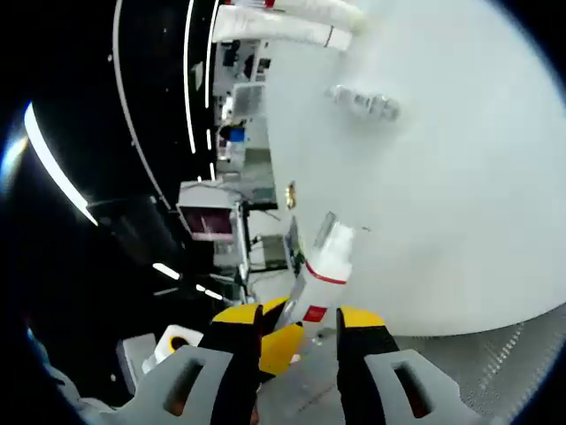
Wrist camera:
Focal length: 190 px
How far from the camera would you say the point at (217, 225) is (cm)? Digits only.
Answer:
76.4
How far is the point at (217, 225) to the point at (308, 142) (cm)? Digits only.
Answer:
58.0
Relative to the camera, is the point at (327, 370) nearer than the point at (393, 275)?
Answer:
No
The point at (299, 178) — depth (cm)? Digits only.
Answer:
40.7
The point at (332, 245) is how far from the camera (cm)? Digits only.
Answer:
10.6
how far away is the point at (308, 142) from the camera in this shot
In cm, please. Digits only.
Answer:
34.0
